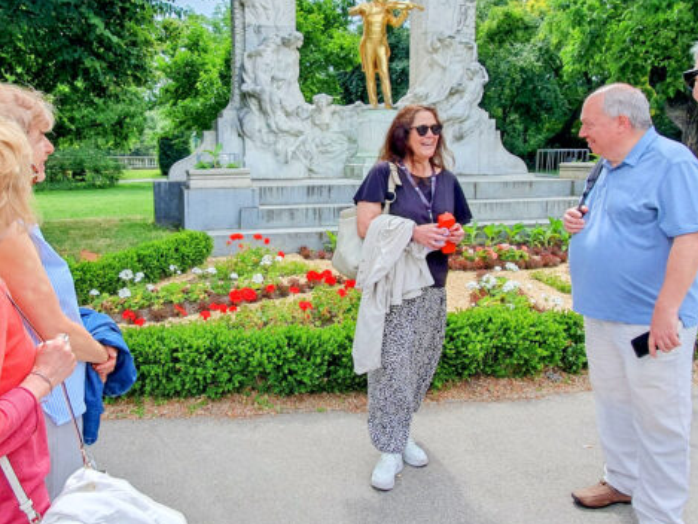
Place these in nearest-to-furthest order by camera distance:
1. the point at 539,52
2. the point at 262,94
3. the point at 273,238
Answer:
the point at 273,238 < the point at 262,94 < the point at 539,52

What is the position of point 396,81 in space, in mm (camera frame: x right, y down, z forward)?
(1796, -7313, 24043)

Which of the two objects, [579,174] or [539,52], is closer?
[579,174]

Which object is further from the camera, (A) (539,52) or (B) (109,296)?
(A) (539,52)

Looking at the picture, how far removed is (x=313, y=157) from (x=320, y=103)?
107 centimetres

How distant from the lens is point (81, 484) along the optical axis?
59.0 inches

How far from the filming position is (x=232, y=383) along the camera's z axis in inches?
160

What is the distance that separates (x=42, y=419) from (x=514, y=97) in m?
25.1

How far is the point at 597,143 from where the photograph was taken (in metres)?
2.76

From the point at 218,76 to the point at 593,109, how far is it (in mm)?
25885

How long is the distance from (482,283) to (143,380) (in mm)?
3575

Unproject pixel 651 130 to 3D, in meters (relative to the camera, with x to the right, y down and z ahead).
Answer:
(1.31, -0.59, 2.78)

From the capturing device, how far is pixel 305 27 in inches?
1025

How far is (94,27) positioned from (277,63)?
377cm

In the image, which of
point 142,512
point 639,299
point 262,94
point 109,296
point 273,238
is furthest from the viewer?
point 262,94

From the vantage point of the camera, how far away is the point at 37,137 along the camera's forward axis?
1.90 meters

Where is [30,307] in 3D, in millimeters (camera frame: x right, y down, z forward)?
(-899, 127, 1569)

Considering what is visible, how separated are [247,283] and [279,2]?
7630mm

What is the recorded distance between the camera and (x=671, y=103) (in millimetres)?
20058

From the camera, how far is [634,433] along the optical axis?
2964mm

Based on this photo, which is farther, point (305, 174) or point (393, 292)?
point (305, 174)

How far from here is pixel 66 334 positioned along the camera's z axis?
5.15ft

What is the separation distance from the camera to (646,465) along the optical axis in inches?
109
